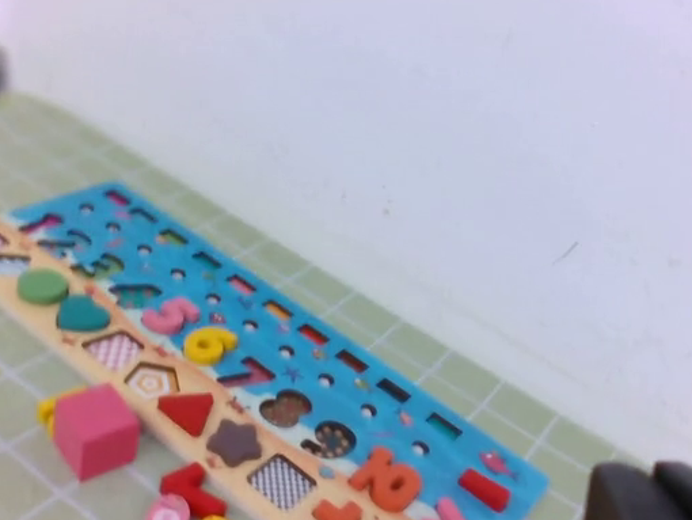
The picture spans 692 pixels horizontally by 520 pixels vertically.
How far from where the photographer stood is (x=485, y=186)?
0.574 m

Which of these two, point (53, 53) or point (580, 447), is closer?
point (580, 447)

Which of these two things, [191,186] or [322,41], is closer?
[322,41]

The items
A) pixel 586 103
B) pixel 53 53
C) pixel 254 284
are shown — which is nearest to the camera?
pixel 586 103

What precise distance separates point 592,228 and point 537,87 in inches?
3.83

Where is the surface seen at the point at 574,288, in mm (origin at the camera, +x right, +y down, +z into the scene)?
(155, 20, 564)

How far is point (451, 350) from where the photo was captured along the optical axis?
2.066 feet

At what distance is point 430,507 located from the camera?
48.3 cm

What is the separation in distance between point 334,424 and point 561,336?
0.177m

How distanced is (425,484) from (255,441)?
0.106 m

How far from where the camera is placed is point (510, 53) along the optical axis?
0.531 metres

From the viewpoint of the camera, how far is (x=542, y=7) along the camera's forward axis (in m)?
0.510

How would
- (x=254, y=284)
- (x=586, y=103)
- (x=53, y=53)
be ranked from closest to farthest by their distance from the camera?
(x=586, y=103) < (x=254, y=284) < (x=53, y=53)

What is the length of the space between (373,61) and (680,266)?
24.6 centimetres

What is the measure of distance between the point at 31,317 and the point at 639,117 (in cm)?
40.5

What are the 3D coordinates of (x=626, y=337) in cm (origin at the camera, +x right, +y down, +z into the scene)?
(18.6, 5.2, 55.6)

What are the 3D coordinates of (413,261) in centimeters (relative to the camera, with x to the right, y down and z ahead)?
(5.1, 0.1, 62.9)

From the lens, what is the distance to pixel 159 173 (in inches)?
29.29

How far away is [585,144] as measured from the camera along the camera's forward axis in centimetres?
52.5

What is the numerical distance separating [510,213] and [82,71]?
430mm

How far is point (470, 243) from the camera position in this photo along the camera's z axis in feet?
1.956

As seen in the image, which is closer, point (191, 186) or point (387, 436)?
point (387, 436)

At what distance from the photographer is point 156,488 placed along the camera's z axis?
18.04 inches
